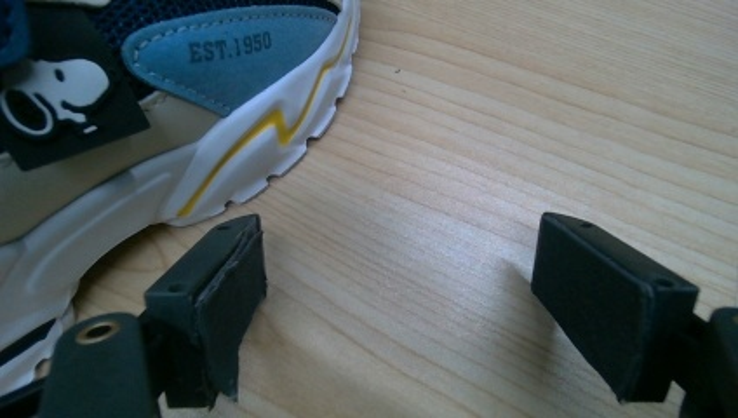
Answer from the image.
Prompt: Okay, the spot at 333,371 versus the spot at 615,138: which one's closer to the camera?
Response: The spot at 333,371.

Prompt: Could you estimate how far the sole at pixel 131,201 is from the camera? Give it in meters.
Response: 0.095 m.

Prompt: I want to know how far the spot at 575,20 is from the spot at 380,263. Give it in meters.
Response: 0.140 m.

